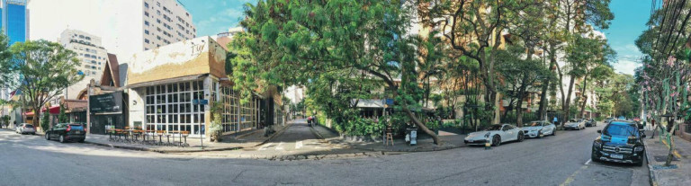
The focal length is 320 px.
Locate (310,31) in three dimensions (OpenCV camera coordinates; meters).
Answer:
(-1.33, -2.38, 12.27)

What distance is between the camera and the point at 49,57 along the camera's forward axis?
3438 cm

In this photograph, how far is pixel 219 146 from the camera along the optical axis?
1662 cm

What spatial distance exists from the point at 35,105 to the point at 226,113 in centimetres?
3149

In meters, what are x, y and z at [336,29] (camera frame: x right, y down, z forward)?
(-0.33, -2.22, 11.11)

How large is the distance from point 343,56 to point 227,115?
14757 millimetres

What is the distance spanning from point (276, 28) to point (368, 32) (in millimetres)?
3752

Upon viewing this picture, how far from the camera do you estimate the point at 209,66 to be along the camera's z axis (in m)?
20.0

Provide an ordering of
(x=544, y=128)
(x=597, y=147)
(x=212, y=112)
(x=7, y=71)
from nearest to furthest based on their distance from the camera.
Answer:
(x=597, y=147), (x=212, y=112), (x=544, y=128), (x=7, y=71)

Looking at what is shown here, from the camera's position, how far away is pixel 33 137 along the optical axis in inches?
1054

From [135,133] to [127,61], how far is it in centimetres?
959

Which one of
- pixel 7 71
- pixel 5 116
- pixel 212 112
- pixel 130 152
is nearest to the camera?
pixel 130 152

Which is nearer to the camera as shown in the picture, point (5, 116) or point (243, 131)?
point (243, 131)

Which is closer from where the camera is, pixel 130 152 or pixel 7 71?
pixel 130 152

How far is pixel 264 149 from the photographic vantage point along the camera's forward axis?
1622 cm

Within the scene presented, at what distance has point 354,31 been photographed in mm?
11766

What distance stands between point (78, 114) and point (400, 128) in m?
34.6

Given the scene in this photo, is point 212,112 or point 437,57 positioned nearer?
point 437,57

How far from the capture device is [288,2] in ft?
41.3

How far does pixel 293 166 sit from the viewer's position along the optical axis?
417 inches

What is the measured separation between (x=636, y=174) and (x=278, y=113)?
50648 millimetres

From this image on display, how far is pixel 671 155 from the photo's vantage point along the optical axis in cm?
962

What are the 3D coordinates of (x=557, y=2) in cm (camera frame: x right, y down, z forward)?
(1386, -594, 2089)
